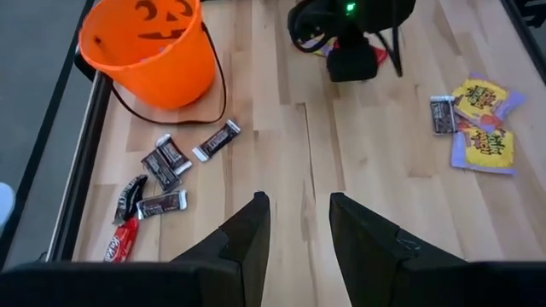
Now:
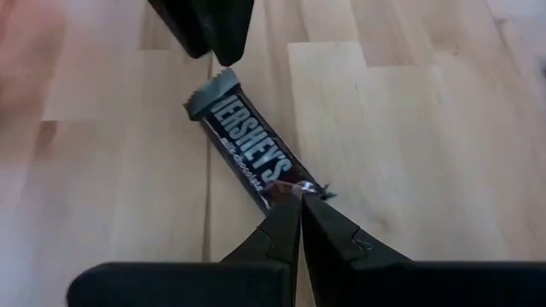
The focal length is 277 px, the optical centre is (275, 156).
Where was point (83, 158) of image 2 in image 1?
[269, 141]
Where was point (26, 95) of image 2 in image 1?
[246, 122]
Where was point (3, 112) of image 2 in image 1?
[241, 128]
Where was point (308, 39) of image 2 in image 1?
[340, 97]
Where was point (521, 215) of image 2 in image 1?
[411, 156]
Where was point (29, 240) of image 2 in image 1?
[259, 164]
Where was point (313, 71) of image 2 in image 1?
[342, 109]
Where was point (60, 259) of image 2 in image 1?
[269, 169]
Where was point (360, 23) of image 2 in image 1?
[360, 89]
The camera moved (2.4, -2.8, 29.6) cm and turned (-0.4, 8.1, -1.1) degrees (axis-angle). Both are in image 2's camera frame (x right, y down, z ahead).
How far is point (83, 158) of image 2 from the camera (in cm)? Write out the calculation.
In image 1: (269, 141)
Lens distortion: small
Without the rotation = (269, 141) rotated by (0.4, -8.1, 1.1) degrees = (230, 138)
Disparity in x = 230 - 83 = 147 px
Pixels from centre = 230 - 275 = -45 px
Depth = (focal length · move right - pixels from centre · move ahead) / disparity = (277 · 2.4 - (-45) · 29.6) / 147 = (664.8 - (-1332)) / 147 = 1996.8 / 147 = 13.6 cm
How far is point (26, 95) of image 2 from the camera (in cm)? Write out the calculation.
In image 1: (246, 122)
Lens distortion: small
Without the rotation = (246, 122) rotated by (0.4, -8.1, 1.1) degrees = (206, 118)
Disparity in x = 206 - 26 = 180 px
Pixels from centre = 206 - 275 = -69 px
Depth = (focal length · move right - pixels from centre · move ahead) / disparity = (277 · 2.4 - (-69) · 29.6) / 180 = (664.8 - (-2042.4)) / 180 = 2707.2 / 180 = 15.0 cm
